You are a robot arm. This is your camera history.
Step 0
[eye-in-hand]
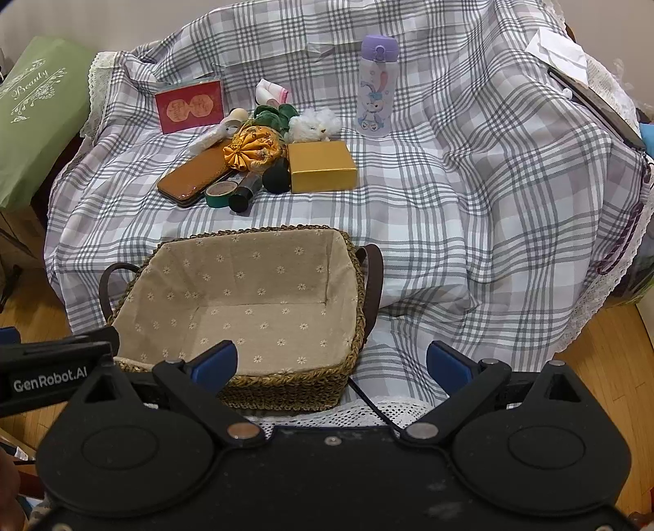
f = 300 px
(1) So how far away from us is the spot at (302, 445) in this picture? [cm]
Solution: 5.3 cm
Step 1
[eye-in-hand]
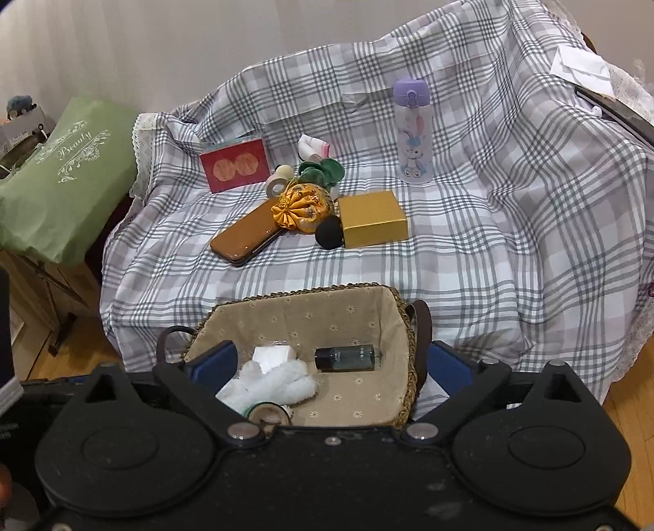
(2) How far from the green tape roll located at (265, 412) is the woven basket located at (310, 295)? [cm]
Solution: 14.2 cm
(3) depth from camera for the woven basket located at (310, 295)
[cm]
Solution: 35.2 cm
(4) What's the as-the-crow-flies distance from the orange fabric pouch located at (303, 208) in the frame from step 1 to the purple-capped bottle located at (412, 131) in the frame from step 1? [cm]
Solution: 21.9 cm
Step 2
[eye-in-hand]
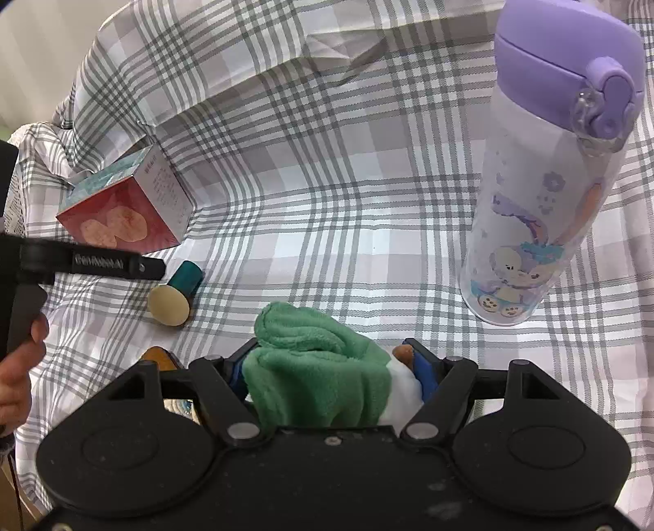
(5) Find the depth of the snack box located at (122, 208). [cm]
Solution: 23.8 cm
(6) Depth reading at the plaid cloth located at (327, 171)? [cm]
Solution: 24.6 cm
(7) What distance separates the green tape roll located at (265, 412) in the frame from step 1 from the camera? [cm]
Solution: 28.0 cm
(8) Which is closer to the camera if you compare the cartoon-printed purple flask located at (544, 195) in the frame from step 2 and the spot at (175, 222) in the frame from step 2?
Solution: The cartoon-printed purple flask located at (544, 195) in the frame from step 2
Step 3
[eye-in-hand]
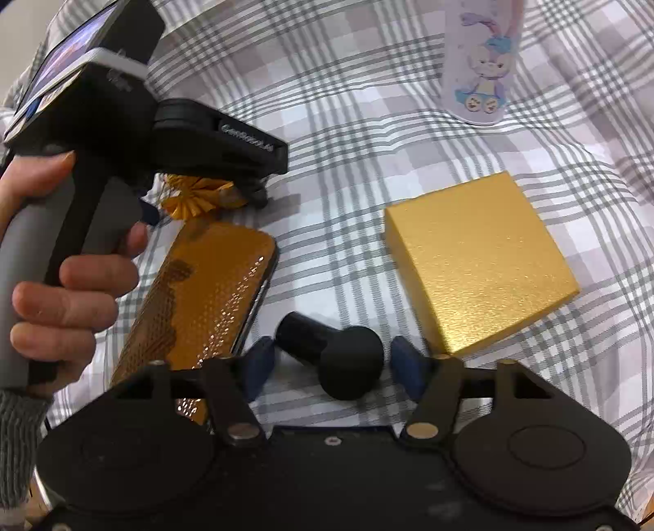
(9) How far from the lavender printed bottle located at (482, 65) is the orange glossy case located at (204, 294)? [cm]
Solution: 25.1 cm
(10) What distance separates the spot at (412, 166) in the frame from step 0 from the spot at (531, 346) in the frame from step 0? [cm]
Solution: 29.1 cm
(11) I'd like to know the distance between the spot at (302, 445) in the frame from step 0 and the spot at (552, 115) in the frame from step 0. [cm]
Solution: 38.0 cm
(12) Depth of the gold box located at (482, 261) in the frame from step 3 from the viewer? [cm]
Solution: 13.6 cm
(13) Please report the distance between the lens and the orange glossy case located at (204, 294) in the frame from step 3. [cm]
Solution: 17.1 cm
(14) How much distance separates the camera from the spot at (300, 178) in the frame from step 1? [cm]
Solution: 45.7 cm
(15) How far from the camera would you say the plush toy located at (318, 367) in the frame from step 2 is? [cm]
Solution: 9.1 cm
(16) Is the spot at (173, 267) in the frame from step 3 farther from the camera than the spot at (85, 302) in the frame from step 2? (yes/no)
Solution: No
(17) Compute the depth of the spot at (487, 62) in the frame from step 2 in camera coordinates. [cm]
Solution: 14.2 cm
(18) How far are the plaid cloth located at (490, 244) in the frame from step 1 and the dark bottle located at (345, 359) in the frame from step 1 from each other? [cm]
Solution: 22.4 cm
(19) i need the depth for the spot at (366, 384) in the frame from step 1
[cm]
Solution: 32.6 cm
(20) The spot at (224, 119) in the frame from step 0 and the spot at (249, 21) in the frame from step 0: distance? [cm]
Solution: 23.0 cm
